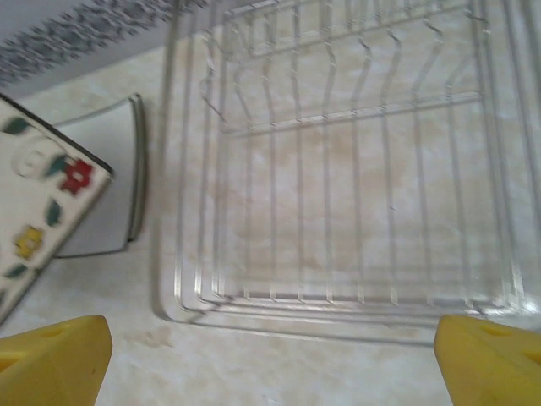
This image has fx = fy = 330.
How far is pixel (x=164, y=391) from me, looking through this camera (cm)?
approximately 40.2 centimetres
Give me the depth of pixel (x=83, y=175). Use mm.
approximately 340 millimetres
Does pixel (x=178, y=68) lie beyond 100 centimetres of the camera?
nope
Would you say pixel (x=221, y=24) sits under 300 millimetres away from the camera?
nope
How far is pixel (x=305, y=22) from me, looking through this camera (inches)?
approximately 16.4 inches
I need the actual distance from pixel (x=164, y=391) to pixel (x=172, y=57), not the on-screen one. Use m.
approximately 0.460 metres
